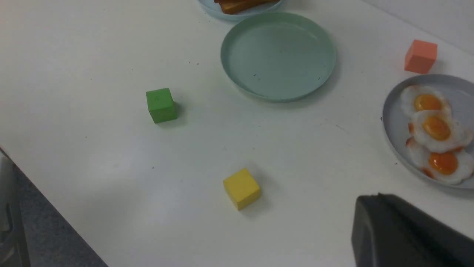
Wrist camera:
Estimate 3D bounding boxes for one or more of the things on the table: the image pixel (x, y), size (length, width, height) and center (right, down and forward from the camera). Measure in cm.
yellow cube: [241, 187]; [3.8, 3.7, 3.6]; [0.6, 7.6, 43.9] cm
green cube: [161, 105]; [3.7, 3.6, 3.5]; [-11.2, -4.0, 51.0] cm
orange cube: [421, 55]; [3.8, 3.5, 3.8]; [29.0, -12.0, 53.6] cm

